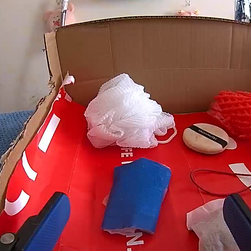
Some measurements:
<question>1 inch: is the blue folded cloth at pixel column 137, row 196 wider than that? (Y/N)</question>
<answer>Y.</answer>
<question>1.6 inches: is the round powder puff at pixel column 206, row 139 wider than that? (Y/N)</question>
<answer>Y.</answer>
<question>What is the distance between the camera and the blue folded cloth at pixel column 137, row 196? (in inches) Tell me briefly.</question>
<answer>6.3 inches.</answer>
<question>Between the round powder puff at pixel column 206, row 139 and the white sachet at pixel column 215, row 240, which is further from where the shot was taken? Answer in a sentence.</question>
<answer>The round powder puff is farther.</answer>
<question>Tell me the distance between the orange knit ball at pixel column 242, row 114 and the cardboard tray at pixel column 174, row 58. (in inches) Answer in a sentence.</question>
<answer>The distance is about 4.4 inches.</answer>
